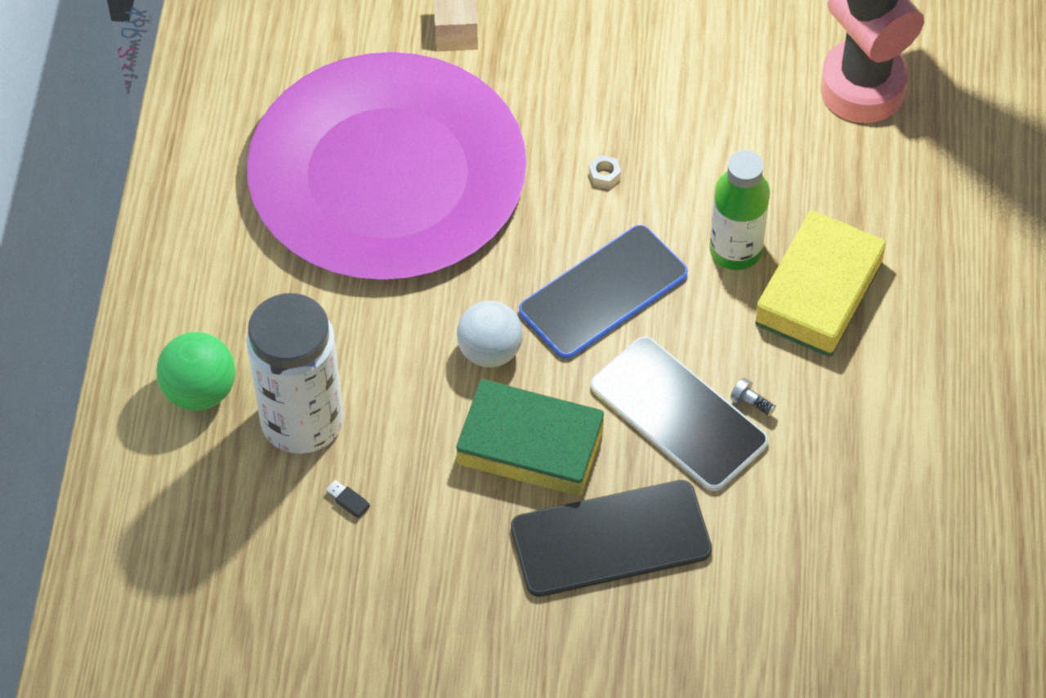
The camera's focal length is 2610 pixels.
Query: I'd like to know the distance between the plug located at (348,499) and the nut located at (606,165). I need it in feet.
Result: approximately 1.3 feet
Query: Could you check if the cube located at (456,25) is closer to the camera than 4 feet?
Result: no
Query: how far apart pixel (807,230) and the bottle located at (739,212)
I need it in feet.
Result: approximately 0.3 feet
Query: Estimate how far from the lens pixel (238,543) is. I need it in feet.
Result: approximately 7.1 feet
Query: What's the range from the camera to pixel (531,514) in feet?
Result: approximately 7.1 feet
Query: What's the camera depth reading for the bottle located at (739,212) in feet?
Result: approximately 7.3 feet
Query: Distance, the cube located at (456,25) to pixel (734,264) in feet?
Result: approximately 1.1 feet
